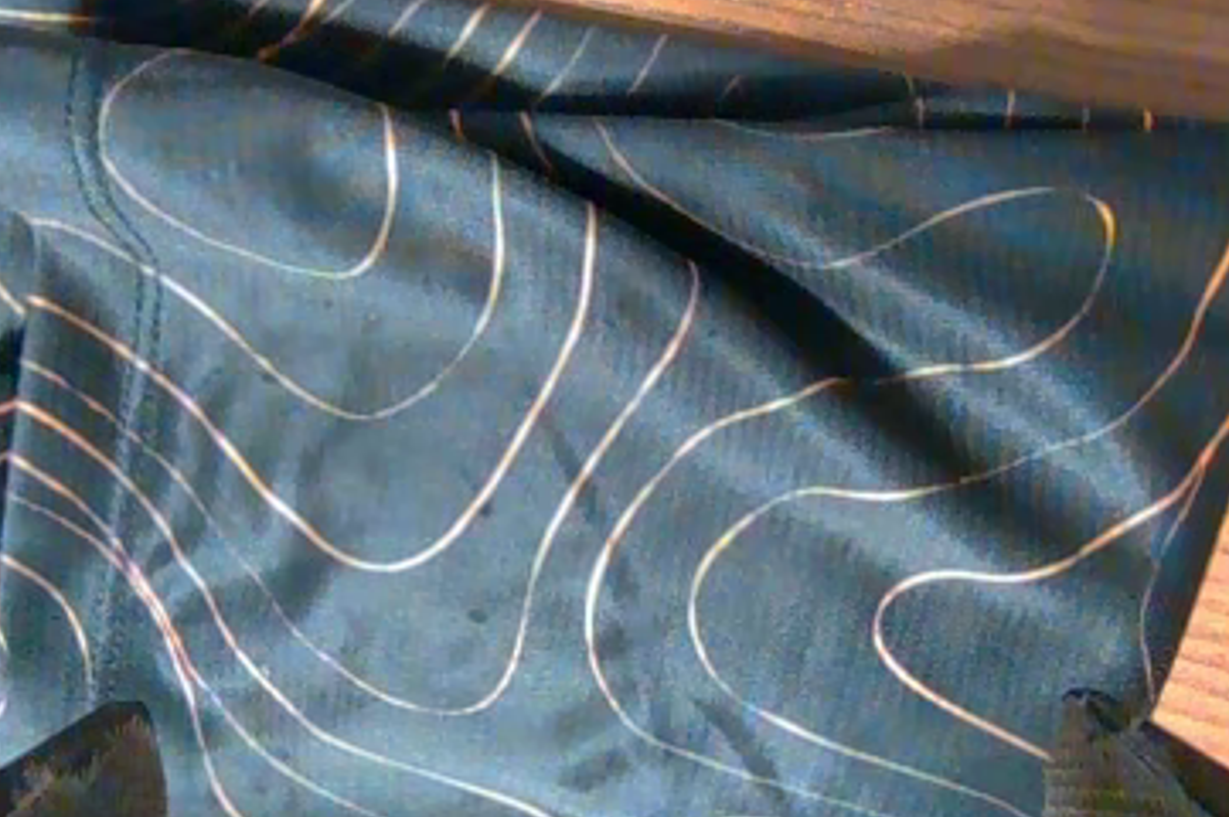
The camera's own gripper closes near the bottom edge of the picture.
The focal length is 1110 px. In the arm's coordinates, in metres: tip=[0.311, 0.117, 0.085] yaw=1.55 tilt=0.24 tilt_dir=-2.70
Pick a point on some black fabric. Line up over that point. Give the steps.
Black fabric: pixel (525, 403)
Going straight down, the gripper lands at: (655, 481)
Gap right in the picture ~ -0.021 m
Gap up in the picture ~ 0.013 m
Picture right, in the arm's axes = (cos(yaw), sin(yaw)) = (cos(1.55), sin(1.55)) = (0.021, 1.000)
Picture up, in the arm's axes = (-sin(yaw), cos(yaw)) = (-1.000, 0.021)
Move = gap right * picture right + gap up * picture up = -0.021 * (0.021, 1.000) + 0.013 * (-1.000, 0.021) = (-0.013, -0.021) m
Target = tip + move = (0.311, 0.117) + (-0.013, -0.021) = (0.298, 0.096) m
Distance to move = sqrt((-0.013)**2 + (-0.021)**2) = 0.025 m
Lined up to begin with (within 0.02 m)? 0.025 >= 0.02, so no
